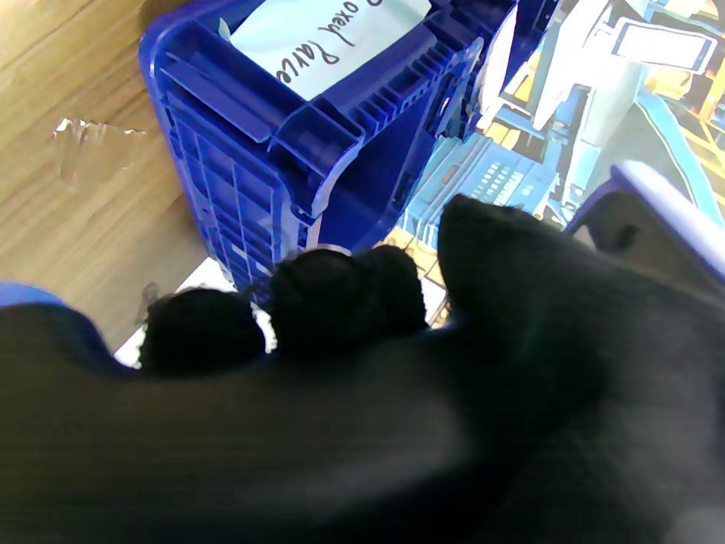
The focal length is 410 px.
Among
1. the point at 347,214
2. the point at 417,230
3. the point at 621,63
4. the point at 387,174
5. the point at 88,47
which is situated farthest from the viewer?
the point at 621,63

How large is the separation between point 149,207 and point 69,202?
7.6 centimetres

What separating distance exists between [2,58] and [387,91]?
0.641 feet

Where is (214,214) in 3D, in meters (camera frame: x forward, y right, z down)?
(0.329, -0.115, -0.045)

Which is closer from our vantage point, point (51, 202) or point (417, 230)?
point (51, 202)

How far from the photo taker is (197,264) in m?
0.510

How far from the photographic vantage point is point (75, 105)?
24.5 cm

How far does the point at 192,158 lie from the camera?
0.271 m

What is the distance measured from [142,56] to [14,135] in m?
0.080

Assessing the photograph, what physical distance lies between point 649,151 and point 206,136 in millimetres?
613

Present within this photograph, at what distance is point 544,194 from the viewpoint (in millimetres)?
567

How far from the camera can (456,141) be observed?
599 mm

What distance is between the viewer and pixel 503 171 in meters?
0.583

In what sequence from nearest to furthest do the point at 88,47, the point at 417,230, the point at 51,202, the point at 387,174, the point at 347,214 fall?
the point at 88,47
the point at 51,202
the point at 387,174
the point at 347,214
the point at 417,230

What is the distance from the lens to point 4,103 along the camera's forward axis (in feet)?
0.701

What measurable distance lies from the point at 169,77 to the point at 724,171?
70.0cm

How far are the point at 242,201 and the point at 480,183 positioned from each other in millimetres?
396

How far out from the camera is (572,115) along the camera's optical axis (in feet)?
1.983

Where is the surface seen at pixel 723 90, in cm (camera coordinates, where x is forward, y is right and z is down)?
(59.8, 55.9, -28.2)

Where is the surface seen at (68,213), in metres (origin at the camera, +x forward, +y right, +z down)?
(0.294, -0.203, -0.041)

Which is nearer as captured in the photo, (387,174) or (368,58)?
(368,58)

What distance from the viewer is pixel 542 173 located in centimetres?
57.7
